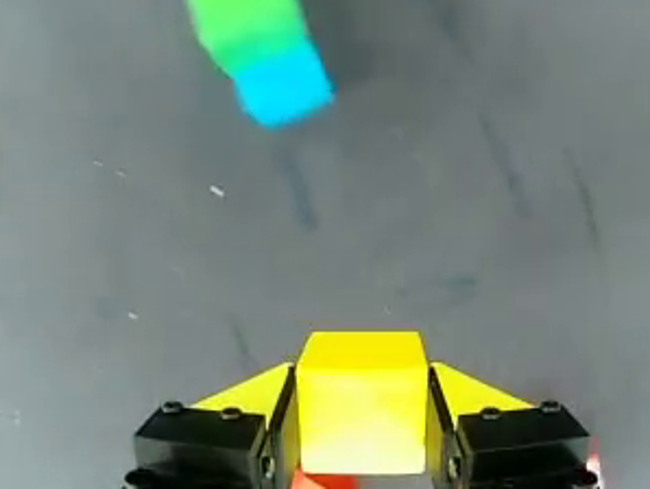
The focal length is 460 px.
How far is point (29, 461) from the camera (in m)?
0.177
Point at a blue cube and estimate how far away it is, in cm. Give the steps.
Location: (284, 88)
Edges: (242, 107), (323, 69)
Apparent size = sqrt((323 - 242)^2 + (107 - 69)^2) = 89 px
Real size: about 3.1 cm
Depth = focal length * real size / apparent size = 460 * 3.1 / 89 = 16.0 cm
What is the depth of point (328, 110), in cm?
18.5
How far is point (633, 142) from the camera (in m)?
0.192
